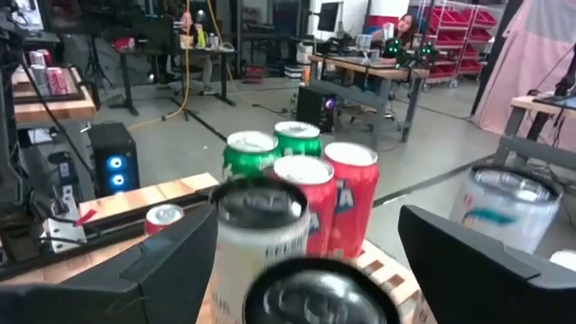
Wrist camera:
If both were identical tools, which would look larger to this wrist camera, the red can at (353, 158) or the Diet Coke can at (165, 214)? Answer in JSON. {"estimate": "the red can"}
Suppose you skip the Arctic Vibe can at (508, 200) except when it is nearer the camera than the Diet Coke can at (165, 214). Do you skip the Arctic Vibe can at (508, 200)? Answer in JSON. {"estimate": "no"}
Moving sideways, through which edge could the Arctic Vibe can at (508, 200) leave the frame after the shorter trip: left or right? Answer in JSON. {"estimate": "right"}
Seen from the camera, is the motion right or left when the hand shifts sideways from where the red can at (353, 158) is to where the Diet Coke can at (165, 214) is? Answer in JSON. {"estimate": "left"}
Which statement about distance from the camera is true: the red can at (353, 158) is nearer or the Arctic Vibe can at (508, 200) is nearer? Answer in JSON. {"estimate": "the Arctic Vibe can is nearer"}
Would light from a torch held at the Diet Coke can at (165, 214) have to travel right or left across the picture to reach the Arctic Vibe can at (508, 200)? Answer in JSON. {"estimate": "right"}
